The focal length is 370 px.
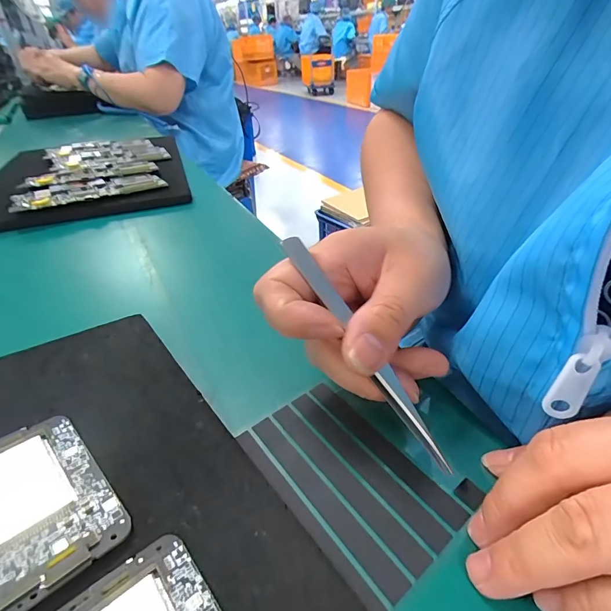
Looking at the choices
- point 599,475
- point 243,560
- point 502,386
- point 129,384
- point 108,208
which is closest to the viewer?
point 599,475

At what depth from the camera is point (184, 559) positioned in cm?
12.5

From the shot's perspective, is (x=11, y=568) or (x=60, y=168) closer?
(x=11, y=568)

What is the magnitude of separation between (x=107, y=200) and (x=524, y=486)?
42.6 cm

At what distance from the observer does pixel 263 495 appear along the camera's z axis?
146 millimetres

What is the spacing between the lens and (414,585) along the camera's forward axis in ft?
0.426

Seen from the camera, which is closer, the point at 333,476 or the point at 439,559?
the point at 439,559

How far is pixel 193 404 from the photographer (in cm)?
18.2

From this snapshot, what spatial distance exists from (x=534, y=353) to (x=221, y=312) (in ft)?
1.059

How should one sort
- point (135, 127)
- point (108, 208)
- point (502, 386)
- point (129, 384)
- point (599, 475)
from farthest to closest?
point (135, 127) → point (108, 208) → point (129, 384) → point (502, 386) → point (599, 475)

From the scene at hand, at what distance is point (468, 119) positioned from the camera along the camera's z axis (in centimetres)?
18.3

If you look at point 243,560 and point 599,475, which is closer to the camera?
point 599,475

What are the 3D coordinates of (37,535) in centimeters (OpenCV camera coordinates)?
(-9.2, 7.9, 12.8)

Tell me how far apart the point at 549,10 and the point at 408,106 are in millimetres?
158

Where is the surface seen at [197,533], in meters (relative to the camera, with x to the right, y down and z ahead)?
(-0.039, 0.082, 0.135)

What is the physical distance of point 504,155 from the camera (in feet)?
0.563

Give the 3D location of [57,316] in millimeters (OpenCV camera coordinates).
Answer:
(-247, 11, 369)

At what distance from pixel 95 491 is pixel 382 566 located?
0.111 meters

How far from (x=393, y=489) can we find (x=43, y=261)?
373mm

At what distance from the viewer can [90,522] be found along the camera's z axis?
5.22 inches

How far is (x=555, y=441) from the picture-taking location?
0.115 m

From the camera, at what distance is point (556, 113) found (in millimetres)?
157

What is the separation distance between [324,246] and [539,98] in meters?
0.111
